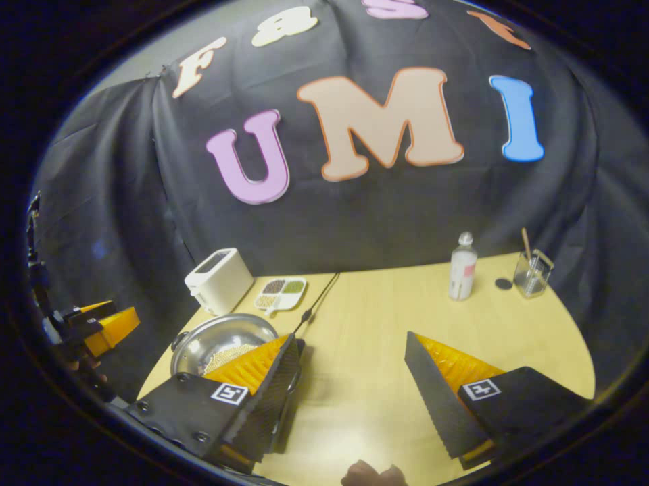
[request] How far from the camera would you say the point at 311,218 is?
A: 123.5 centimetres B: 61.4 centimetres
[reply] B
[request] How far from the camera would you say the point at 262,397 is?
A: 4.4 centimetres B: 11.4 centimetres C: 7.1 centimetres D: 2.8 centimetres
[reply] C
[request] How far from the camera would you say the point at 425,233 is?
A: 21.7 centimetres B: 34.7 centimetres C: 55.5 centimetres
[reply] C
